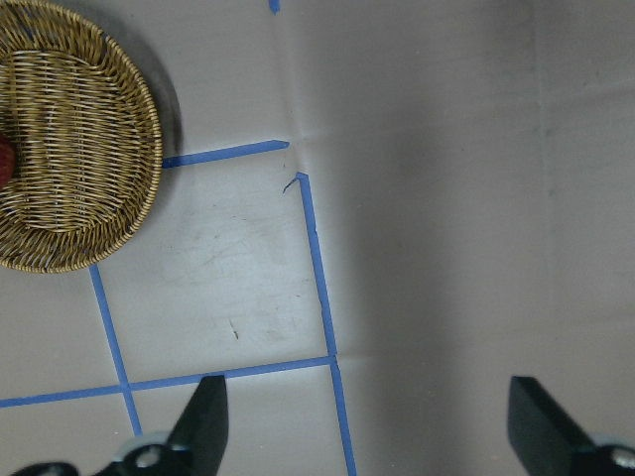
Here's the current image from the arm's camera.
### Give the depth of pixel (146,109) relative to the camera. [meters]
0.425 m

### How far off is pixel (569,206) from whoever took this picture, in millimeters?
463 mm

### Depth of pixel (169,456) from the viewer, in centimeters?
10.5 cm

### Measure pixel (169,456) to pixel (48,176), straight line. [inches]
17.5 in

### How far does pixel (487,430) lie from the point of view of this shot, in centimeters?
51.4 cm

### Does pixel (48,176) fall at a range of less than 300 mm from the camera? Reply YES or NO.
NO

